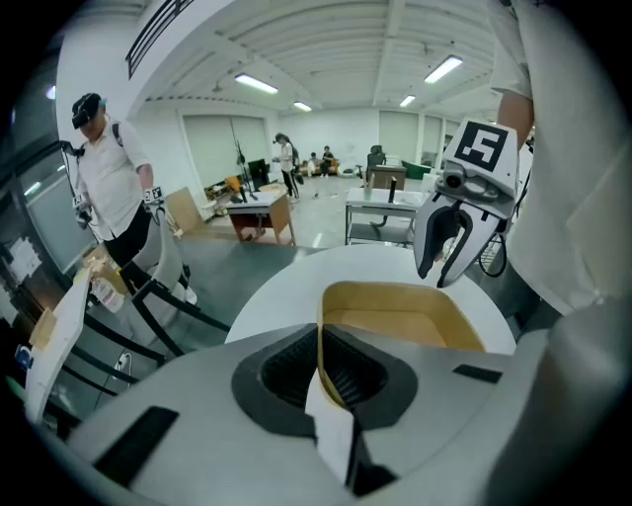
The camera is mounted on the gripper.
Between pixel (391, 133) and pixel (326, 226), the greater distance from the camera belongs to pixel (391, 133).
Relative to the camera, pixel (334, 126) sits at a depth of 4.75 m.
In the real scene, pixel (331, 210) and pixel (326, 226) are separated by 0.63 m, point to point.
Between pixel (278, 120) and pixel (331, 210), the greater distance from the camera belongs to pixel (278, 120).
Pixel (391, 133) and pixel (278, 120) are 4.56 m apart.
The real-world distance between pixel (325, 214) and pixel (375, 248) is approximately 2.43 m.
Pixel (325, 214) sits 2.72 m from the camera.
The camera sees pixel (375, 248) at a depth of 0.37 m.
